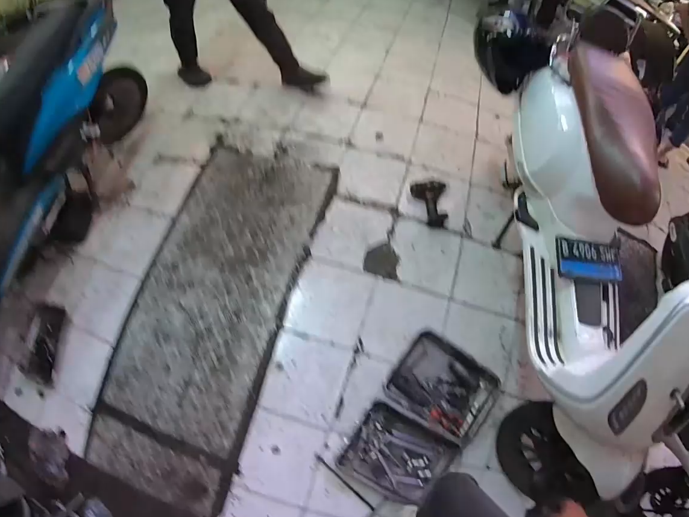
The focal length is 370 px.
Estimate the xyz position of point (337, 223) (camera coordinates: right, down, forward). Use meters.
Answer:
(-0.029, -0.140, 1.488)

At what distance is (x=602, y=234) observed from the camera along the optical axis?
103.9 cm

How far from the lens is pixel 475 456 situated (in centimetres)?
111.0

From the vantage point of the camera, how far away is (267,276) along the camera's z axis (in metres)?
1.352

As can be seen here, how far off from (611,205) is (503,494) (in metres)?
1.051

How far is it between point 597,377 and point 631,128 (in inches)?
27.92

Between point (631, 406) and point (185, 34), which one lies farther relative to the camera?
point (185, 34)

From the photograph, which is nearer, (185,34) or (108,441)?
(108,441)

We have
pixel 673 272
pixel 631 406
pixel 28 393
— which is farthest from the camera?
pixel 673 272

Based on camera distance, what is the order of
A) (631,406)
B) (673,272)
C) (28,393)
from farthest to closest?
1. (673,272)
2. (28,393)
3. (631,406)

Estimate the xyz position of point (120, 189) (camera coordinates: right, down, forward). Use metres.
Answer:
(-1.007, -0.339, 1.438)

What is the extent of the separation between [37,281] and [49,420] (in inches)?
24.63

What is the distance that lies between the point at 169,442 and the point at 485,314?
1280 millimetres

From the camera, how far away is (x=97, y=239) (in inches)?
53.69

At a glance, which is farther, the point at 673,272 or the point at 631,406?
the point at 673,272

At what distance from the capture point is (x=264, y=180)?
5.007 feet

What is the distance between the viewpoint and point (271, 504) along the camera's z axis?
1035mm

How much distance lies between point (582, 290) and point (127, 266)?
1.651m

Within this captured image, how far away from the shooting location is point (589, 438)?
650mm

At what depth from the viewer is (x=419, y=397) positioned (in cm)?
119.7

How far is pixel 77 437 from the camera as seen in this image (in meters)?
1.043

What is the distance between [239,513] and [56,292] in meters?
1.192

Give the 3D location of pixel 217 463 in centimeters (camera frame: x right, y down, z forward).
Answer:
(-43.5, 68.7, 106.9)
